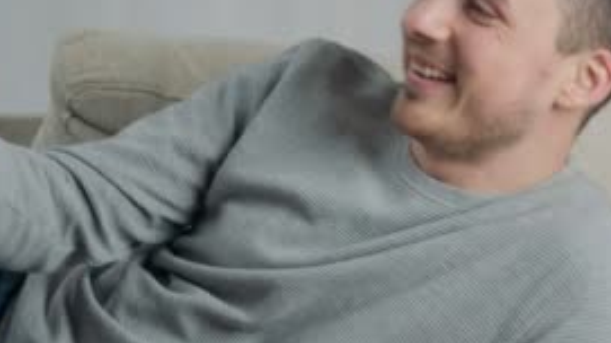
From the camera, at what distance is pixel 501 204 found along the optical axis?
63.5 inches

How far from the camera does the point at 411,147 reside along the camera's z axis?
1.70 m

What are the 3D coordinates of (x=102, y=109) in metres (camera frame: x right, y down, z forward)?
(-0.22, -0.07, 2.07)

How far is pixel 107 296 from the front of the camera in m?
1.74

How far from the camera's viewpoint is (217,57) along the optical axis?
204cm

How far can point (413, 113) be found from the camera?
161 centimetres

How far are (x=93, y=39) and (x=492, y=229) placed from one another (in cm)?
69

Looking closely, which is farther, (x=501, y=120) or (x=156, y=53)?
(x=156, y=53)

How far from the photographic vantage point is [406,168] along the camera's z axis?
1.68 meters

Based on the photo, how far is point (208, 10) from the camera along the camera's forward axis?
16.2ft

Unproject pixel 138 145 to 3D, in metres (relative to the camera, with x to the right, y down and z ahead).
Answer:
(-0.16, -0.02, 1.77)

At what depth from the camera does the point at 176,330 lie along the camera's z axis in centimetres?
165

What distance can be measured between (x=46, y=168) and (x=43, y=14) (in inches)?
112

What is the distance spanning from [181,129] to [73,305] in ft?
0.66

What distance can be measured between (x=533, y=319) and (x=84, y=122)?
0.74 metres

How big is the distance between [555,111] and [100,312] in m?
0.44

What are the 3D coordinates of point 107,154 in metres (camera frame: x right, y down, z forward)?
(-0.19, -0.02, 1.76)

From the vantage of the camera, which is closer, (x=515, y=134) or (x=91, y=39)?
(x=515, y=134)

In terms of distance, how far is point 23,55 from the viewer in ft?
14.6

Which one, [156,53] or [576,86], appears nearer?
[576,86]

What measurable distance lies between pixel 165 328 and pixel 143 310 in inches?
1.4
